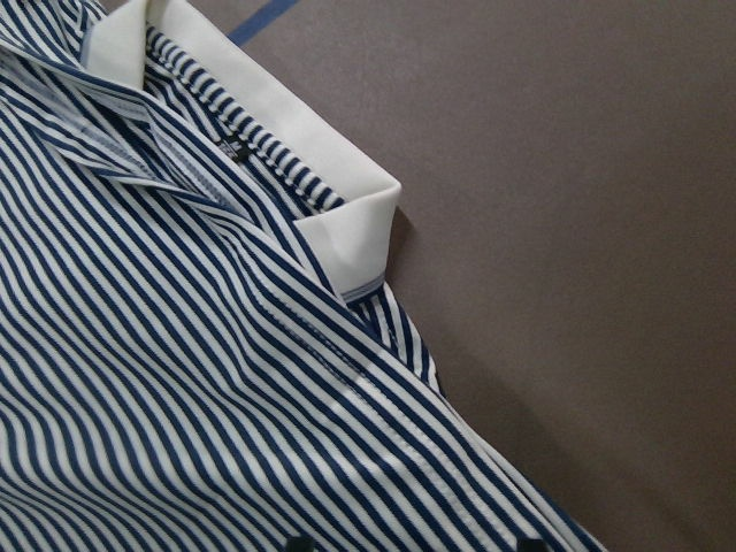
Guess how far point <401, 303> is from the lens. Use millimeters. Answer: 213
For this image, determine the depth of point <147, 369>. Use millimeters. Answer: 217
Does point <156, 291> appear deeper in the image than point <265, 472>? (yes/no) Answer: Yes
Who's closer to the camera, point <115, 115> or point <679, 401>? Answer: point <679, 401>
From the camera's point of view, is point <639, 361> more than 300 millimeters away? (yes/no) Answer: No
